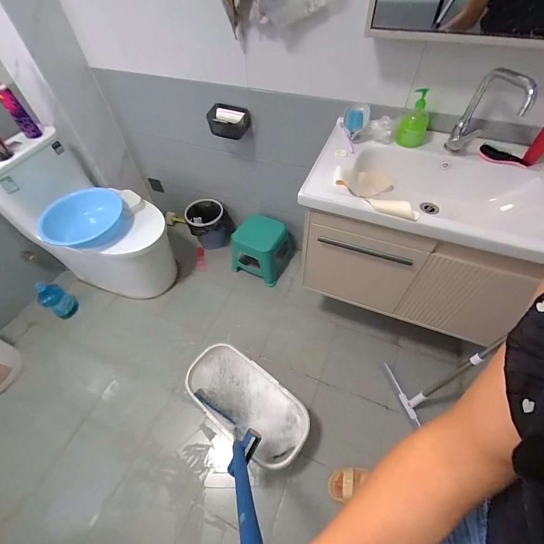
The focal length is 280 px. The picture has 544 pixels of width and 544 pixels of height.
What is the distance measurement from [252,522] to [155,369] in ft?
2.98

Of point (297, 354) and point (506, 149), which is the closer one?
point (506, 149)

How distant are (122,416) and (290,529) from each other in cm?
77.0

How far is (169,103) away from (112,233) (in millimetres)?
606

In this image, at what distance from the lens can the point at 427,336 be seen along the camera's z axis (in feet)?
4.09

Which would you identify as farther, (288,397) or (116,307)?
(116,307)

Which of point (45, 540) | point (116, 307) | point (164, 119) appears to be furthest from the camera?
point (116, 307)

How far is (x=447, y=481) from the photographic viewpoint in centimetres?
26.8

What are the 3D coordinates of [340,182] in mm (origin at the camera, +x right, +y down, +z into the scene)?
(194, -256, 805)

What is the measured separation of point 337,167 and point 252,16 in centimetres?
50.2

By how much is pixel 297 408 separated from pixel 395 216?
752 millimetres

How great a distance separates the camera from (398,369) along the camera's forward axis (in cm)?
119.6

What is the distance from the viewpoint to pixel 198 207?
60.33 inches

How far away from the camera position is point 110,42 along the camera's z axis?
109.4 centimetres

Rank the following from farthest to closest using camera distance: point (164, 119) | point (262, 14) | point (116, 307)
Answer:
point (116, 307) > point (164, 119) > point (262, 14)

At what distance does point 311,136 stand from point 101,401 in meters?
1.43

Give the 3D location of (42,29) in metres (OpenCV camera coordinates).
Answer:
(-0.847, -0.894, 1.040)

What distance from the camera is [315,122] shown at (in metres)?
1.10

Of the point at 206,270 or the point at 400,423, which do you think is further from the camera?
the point at 206,270

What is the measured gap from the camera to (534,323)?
0.19 metres

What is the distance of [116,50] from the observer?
111.5 centimetres

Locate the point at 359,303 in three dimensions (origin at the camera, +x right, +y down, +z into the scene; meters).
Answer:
(0.333, 0.120, 1.077)

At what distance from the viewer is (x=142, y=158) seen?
4.942 feet
